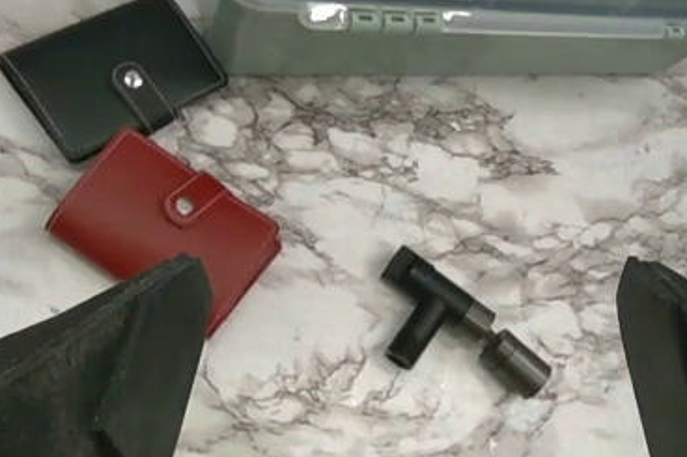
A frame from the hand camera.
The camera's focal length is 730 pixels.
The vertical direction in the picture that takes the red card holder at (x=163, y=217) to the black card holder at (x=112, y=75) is up.
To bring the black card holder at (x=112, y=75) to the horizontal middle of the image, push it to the right.
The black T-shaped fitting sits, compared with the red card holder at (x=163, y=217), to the right in the photo.
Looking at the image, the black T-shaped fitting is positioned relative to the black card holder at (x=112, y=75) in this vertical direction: down.
